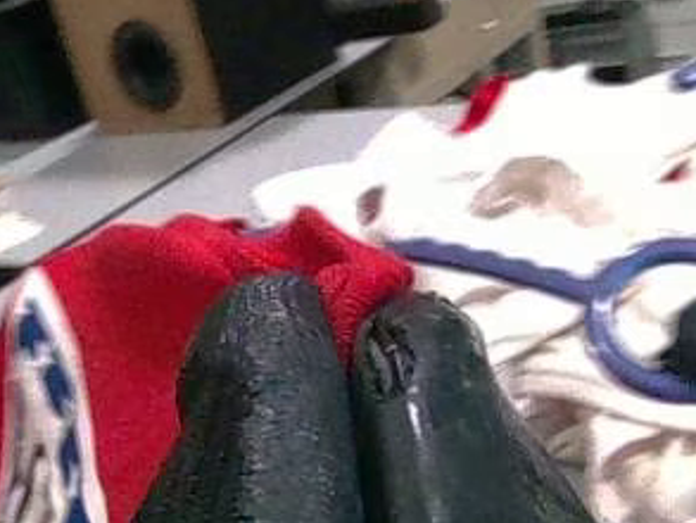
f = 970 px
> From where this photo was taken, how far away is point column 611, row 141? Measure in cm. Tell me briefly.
Looks like 59.9 cm.
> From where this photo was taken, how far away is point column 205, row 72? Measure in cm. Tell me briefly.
Looks like 101.3 cm.
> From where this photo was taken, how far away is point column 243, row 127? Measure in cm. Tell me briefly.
Looks like 101.9 cm.
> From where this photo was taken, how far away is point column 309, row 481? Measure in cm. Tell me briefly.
Looks like 6.3 cm.
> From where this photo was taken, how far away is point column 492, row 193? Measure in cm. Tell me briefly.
Looks like 53.3 cm.
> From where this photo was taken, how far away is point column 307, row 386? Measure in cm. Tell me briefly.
Looks like 7.2 cm.
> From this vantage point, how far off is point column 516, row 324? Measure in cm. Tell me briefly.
Its depth is about 44.1 cm.
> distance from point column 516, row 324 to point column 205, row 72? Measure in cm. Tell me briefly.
It's about 65.7 cm.
